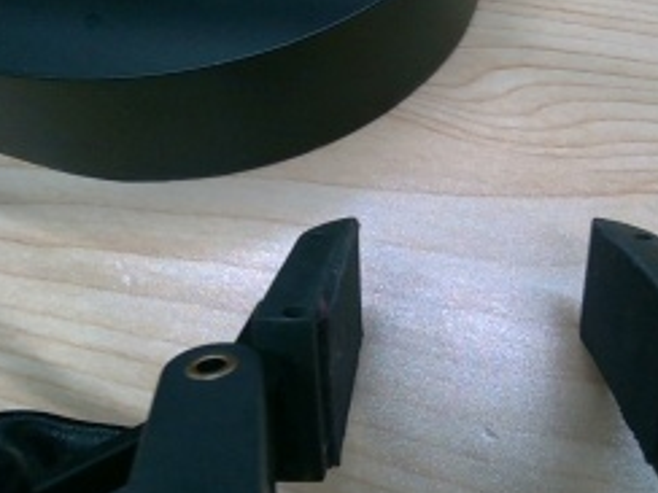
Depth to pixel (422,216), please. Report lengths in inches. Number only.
4.8

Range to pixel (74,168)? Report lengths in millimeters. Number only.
136

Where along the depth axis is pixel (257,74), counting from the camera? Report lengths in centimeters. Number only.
11.0

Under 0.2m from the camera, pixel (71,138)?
Yes

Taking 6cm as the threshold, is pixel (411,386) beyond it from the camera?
Yes

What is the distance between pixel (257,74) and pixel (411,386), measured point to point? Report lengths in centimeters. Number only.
6.3

